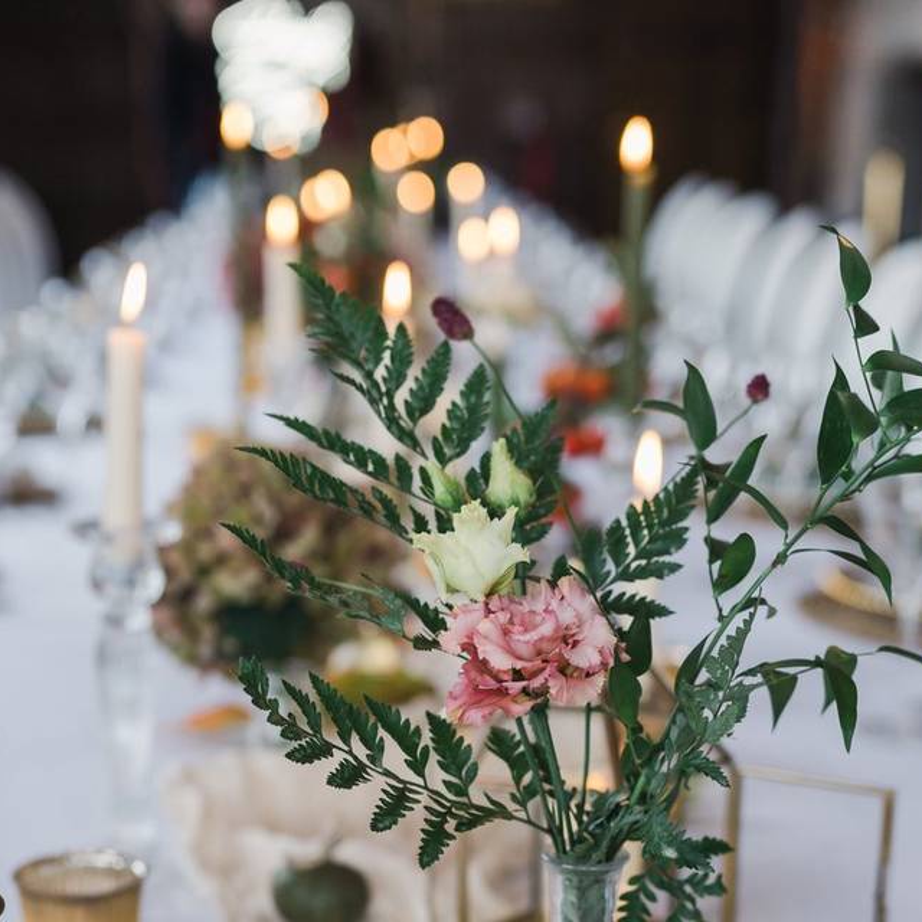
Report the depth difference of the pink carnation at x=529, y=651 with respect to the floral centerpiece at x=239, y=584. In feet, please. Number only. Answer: -2.2
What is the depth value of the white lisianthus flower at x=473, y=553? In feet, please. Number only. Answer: 3.0
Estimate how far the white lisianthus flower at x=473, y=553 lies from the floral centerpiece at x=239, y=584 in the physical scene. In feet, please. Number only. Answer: 2.2
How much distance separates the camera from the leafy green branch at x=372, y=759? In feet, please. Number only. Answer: 3.0
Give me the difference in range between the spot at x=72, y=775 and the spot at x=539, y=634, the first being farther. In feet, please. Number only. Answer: 2.2
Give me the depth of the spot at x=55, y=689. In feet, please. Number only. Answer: 5.8
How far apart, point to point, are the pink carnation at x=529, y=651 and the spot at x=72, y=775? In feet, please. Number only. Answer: 2.4
